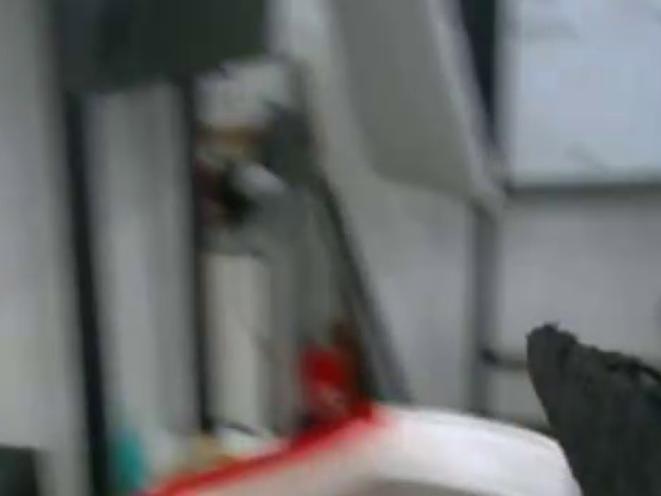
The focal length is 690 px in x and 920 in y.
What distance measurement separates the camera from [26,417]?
0.895m

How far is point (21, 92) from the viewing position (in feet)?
2.873

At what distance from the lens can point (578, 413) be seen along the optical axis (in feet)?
0.389

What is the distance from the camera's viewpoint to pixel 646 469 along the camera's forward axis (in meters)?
0.103

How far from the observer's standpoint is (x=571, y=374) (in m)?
0.121

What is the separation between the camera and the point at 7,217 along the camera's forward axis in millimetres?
843

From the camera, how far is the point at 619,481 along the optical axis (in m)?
0.109

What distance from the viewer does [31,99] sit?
0.897 m
